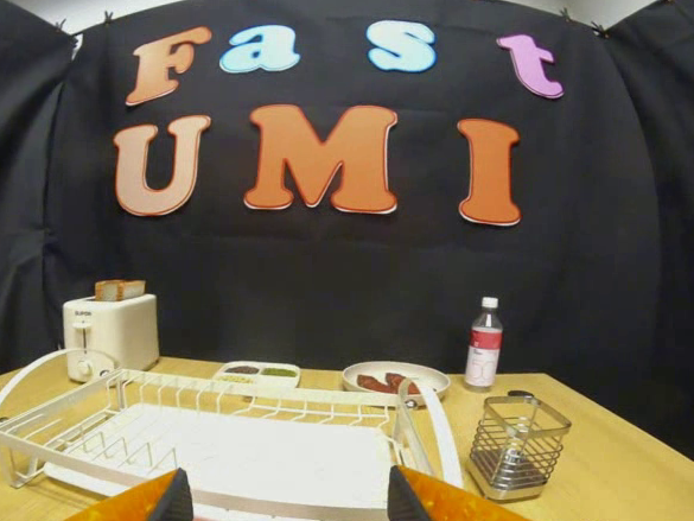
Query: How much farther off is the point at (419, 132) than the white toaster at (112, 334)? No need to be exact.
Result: 331 mm
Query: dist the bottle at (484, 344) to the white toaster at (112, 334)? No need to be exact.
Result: 650 mm
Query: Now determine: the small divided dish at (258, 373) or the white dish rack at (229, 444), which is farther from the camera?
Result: the small divided dish
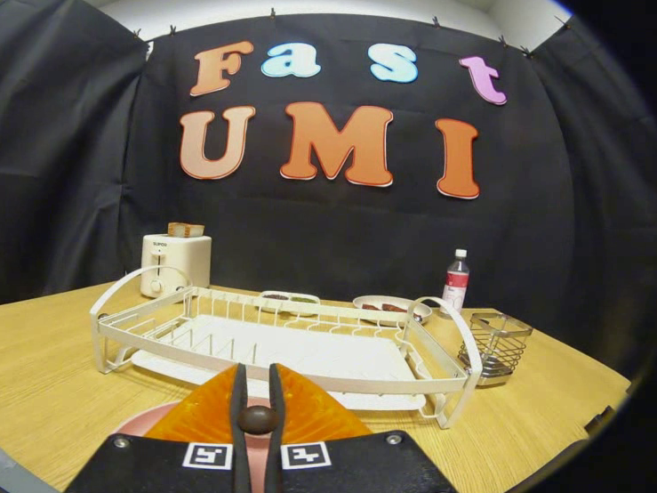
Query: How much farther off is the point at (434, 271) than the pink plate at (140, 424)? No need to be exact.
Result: 701 mm
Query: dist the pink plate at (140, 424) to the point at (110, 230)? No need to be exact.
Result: 956 mm
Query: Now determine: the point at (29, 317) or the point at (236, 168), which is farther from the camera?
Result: the point at (236, 168)
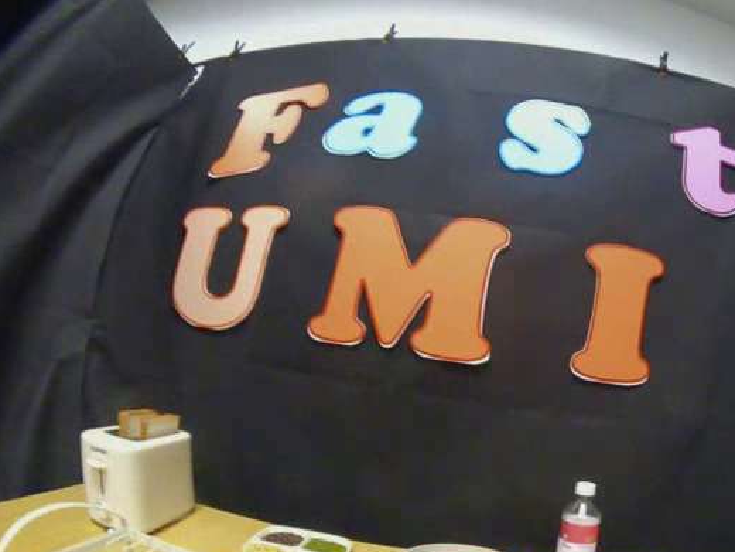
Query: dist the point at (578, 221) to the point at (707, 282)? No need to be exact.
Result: 293 mm
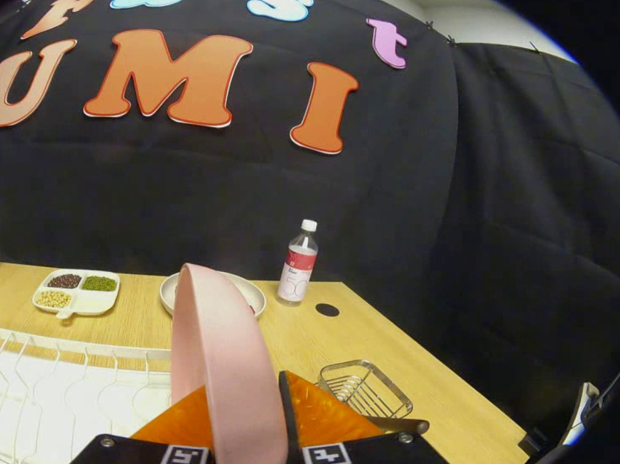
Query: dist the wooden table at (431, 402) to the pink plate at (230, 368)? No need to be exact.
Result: 381 mm
